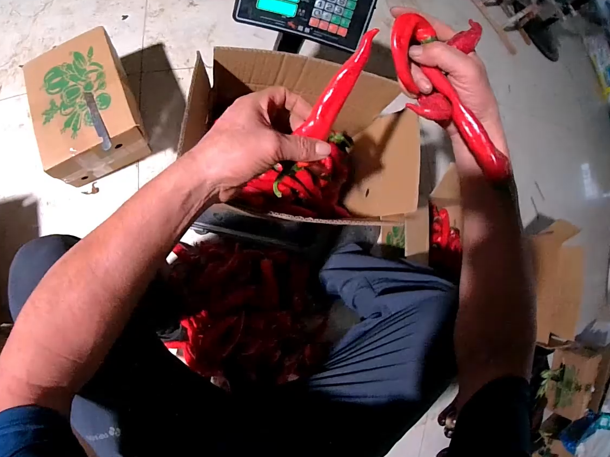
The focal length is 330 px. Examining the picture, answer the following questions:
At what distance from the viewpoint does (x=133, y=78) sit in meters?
0.700

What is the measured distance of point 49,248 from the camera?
0.871ft

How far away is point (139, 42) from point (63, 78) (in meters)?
0.280

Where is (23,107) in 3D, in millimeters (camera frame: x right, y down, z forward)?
(-749, -358, 622)

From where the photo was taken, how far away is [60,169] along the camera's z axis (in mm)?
509

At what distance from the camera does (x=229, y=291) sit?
670mm

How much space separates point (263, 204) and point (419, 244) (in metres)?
0.307

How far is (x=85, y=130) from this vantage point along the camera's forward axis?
51.4 centimetres

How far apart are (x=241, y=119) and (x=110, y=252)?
0.499 ft

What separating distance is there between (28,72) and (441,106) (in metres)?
0.778

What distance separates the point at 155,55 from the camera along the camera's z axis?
2.361ft

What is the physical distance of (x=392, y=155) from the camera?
516mm

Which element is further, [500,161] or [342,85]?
[342,85]

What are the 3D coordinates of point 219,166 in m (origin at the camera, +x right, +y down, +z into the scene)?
(-0.066, -0.049, 0.253)

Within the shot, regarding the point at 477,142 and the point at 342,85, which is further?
the point at 342,85

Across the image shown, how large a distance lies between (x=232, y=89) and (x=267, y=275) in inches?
14.83

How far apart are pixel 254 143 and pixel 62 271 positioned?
0.600 ft

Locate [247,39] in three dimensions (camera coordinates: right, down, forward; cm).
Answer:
(-13.2, -51.4, 78.5)

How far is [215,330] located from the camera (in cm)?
64.5

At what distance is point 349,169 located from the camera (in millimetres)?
626
